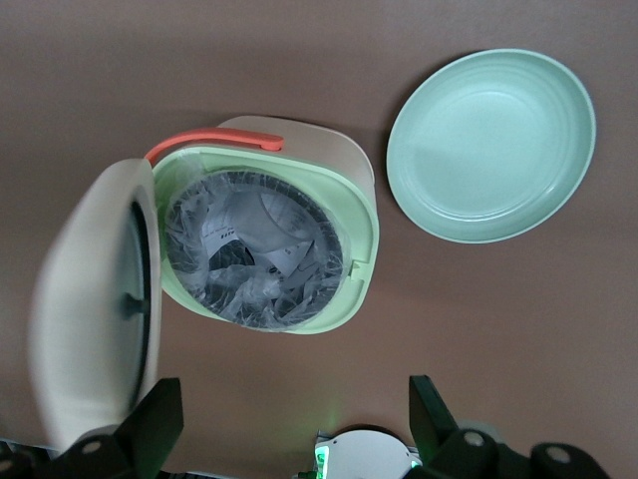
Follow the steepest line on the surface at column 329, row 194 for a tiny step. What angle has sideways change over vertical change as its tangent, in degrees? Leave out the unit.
80
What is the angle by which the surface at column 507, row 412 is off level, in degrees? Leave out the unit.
0
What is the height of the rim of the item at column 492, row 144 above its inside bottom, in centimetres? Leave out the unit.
1.7
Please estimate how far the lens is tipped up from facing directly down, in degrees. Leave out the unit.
30
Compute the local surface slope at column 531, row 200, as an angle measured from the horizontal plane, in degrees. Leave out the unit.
23
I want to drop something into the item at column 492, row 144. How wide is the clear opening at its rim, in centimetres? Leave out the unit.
18.9
